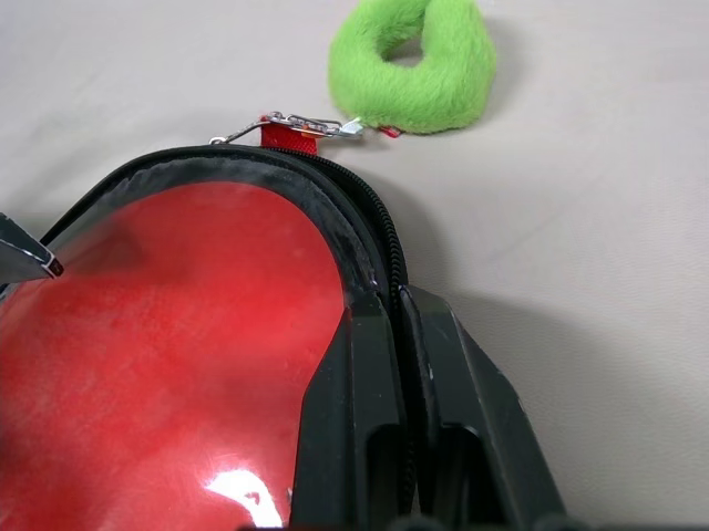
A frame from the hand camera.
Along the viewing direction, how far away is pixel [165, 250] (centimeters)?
13.2 cm, roughly.
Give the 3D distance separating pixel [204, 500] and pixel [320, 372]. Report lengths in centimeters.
The distance is about 5.0 cm.
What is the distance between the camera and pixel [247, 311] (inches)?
Close to 4.4 in.
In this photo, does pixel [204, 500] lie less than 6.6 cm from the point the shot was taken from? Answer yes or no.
No
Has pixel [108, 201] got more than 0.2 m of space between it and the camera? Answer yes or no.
No
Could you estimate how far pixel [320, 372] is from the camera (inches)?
The camera is 2.8 in from pixel [320, 372].
